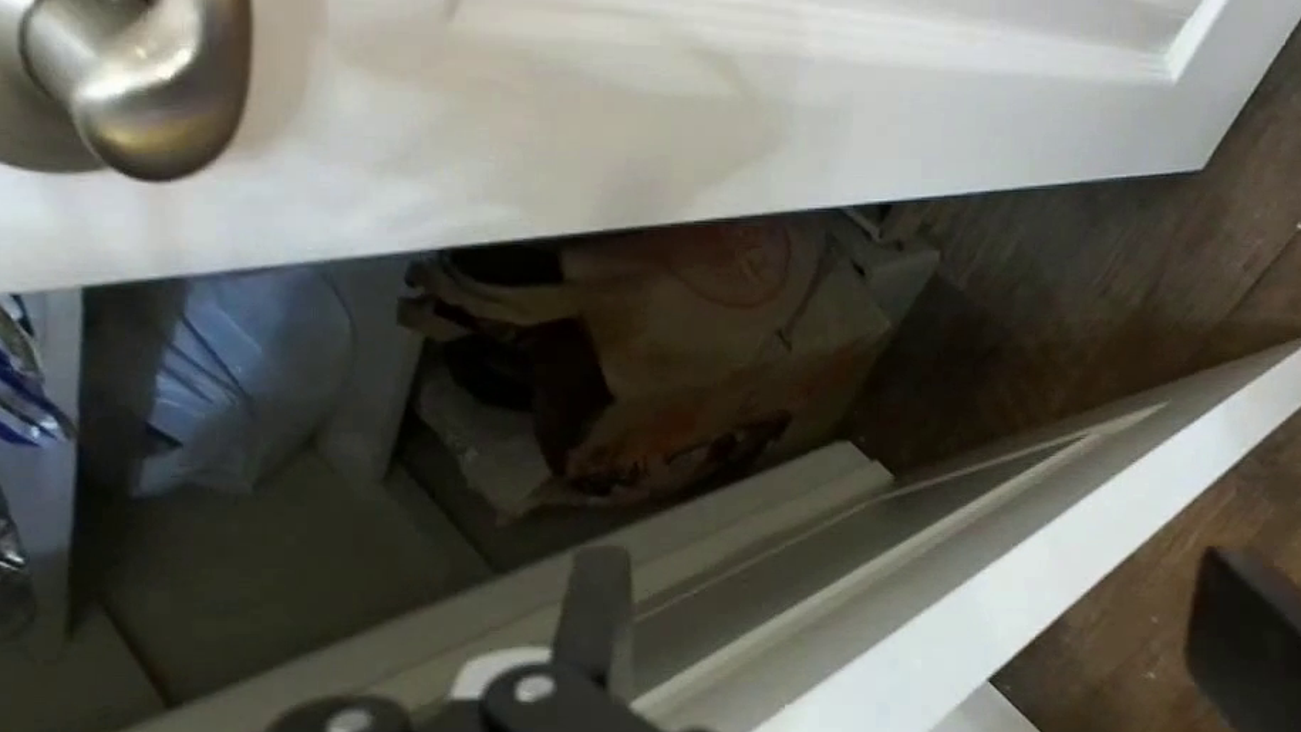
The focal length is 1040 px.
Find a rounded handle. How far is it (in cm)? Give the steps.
Pixel: (138, 60)
Endpoints: (34, 78), (249, 78)
Apparent span = 249 - 34 = 215 px
Real span ~ 4.0 cm
Distance from the camera = focal length * real span / apparent span = 1040 * 4.0 / 215 = 19.3 cm
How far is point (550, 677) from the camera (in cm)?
11.6
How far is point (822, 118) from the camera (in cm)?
44.6
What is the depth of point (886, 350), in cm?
120.8
